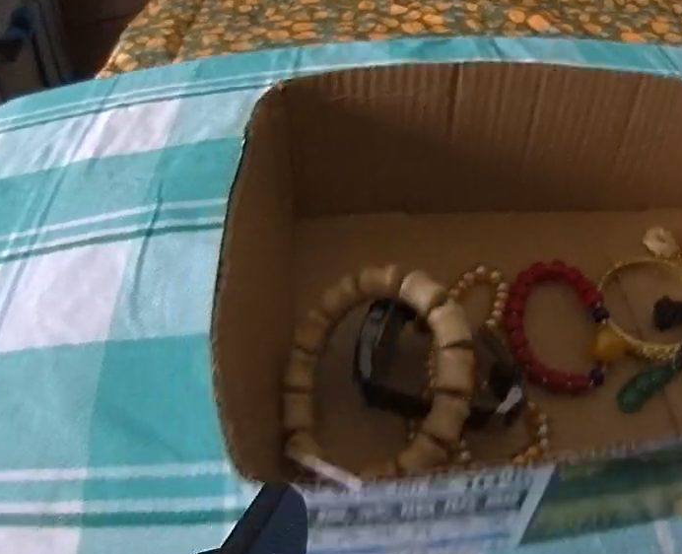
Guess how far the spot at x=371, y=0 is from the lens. 1350 mm
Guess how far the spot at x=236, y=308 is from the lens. 216 mm
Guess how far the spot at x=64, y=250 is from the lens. 357 mm
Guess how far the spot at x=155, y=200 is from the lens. 380 mm
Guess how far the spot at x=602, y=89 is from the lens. 284 mm
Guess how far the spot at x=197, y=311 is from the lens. 312 mm
